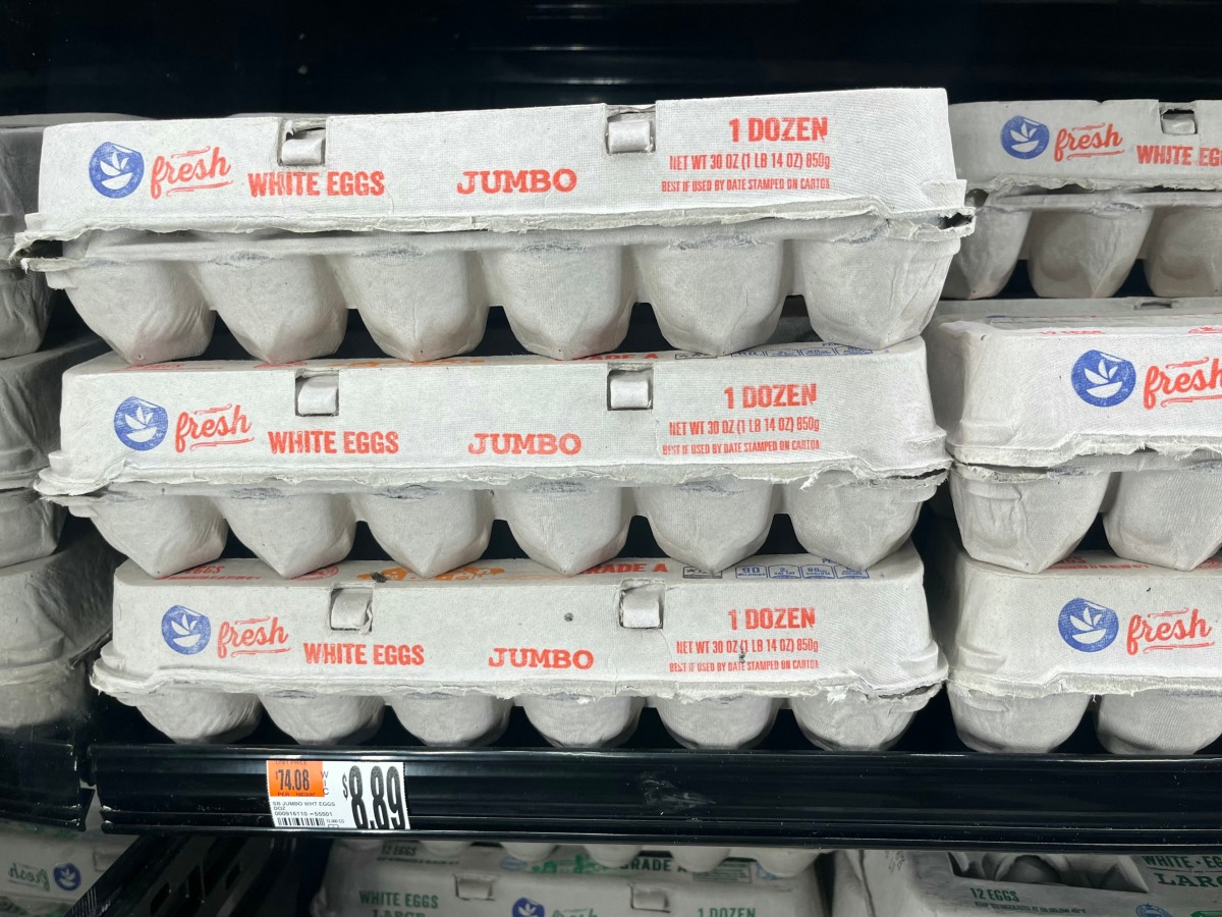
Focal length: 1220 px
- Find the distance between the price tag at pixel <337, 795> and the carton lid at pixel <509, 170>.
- 237 millimetres
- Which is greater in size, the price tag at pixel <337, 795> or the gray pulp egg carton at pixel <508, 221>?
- the gray pulp egg carton
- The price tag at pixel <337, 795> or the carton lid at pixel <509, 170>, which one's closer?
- the carton lid
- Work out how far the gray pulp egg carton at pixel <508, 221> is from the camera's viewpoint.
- 393 millimetres
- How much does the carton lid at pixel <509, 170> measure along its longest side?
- 293 millimetres
